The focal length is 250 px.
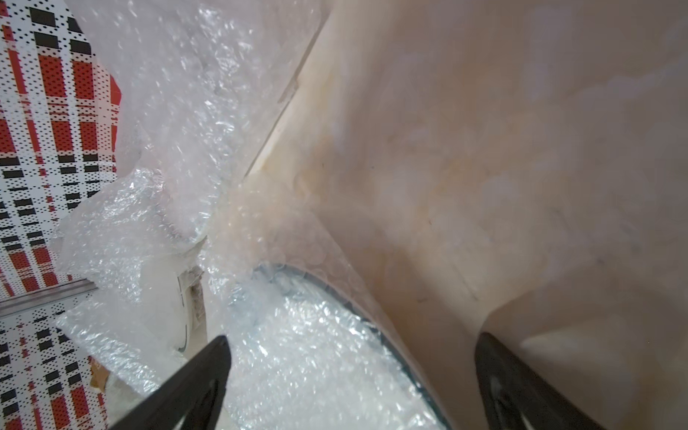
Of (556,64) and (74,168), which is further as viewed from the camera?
(74,168)

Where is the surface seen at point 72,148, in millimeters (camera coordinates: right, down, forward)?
(-522, -119, 480)

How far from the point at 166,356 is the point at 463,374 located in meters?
0.26

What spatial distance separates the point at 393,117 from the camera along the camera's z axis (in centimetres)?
10.5

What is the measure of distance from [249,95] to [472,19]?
0.375ft

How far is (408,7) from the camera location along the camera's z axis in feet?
0.31

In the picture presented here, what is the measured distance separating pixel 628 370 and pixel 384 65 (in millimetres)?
124

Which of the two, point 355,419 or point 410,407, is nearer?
point 410,407

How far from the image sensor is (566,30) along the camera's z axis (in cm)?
6.8

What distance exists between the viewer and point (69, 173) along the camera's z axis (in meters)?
0.51

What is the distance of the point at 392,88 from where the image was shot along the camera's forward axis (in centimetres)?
10.3

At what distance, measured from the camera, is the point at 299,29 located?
0.404ft

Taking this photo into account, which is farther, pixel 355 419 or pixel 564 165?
pixel 355 419

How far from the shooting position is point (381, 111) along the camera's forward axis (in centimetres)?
10.7

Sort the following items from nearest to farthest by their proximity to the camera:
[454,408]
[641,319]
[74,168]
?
[641,319], [454,408], [74,168]

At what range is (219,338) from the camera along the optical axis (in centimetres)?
9.3

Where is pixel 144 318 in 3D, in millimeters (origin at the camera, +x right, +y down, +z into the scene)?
(-195, 94, 247)

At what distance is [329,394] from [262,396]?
0.06 meters

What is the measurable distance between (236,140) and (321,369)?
13.8 cm

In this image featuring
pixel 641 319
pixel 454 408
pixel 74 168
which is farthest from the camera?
pixel 74 168

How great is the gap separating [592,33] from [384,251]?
92 millimetres

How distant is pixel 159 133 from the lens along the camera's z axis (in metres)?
0.17

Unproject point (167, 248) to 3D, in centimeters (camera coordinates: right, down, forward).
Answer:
(-17.3, 3.0, 24.6)
